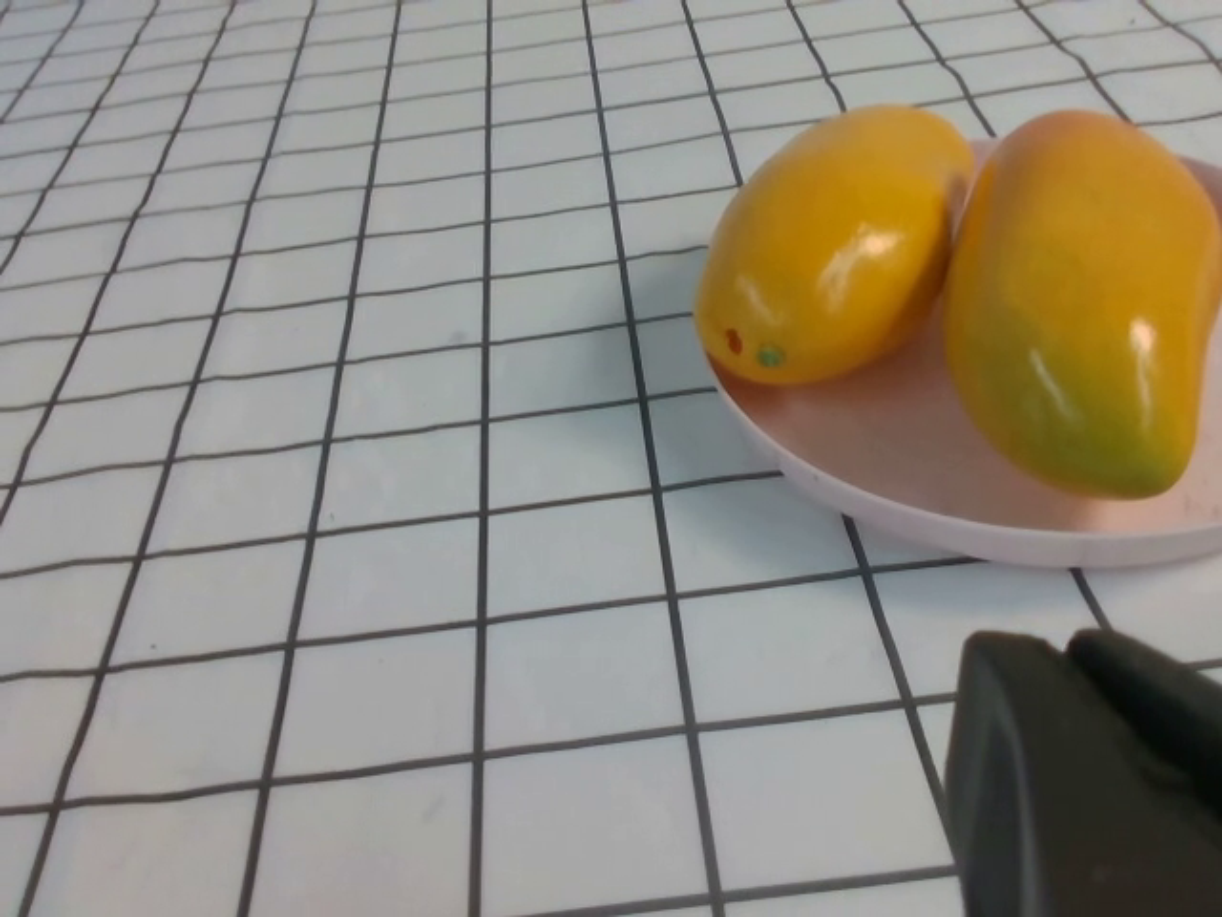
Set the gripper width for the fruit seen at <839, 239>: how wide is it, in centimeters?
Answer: I'd say 6.0 centimeters.
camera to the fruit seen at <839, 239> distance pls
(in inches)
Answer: About 11.8 inches.
